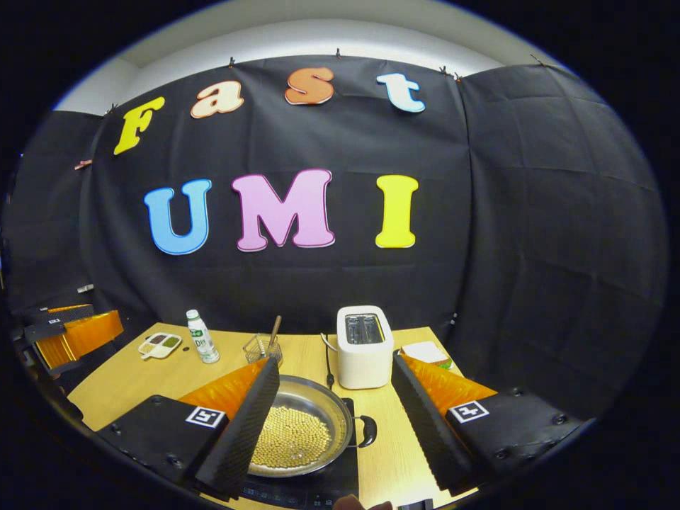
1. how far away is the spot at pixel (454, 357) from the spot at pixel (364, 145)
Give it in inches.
46.4 in
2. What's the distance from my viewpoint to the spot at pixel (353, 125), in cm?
80.0 cm
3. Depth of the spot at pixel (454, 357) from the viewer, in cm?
93.1 cm
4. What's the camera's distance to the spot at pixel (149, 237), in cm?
72.4 cm
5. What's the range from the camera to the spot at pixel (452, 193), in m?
0.875 m
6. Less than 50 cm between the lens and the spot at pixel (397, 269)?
No
